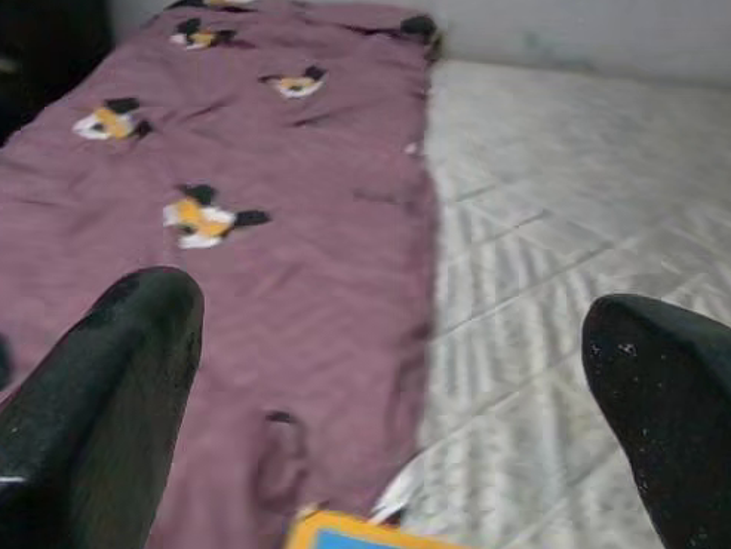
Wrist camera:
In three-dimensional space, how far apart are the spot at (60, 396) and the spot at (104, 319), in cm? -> That's roughly 1.7 centimeters.
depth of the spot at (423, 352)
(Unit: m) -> It's 0.584 meters away.
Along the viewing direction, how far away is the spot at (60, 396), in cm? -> Looks like 6.3 centimeters.
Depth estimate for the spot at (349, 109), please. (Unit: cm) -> Its depth is about 101.3 centimeters.
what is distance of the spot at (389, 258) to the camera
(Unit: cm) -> I'd say 69.0 centimeters.
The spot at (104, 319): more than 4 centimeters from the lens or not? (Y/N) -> Y
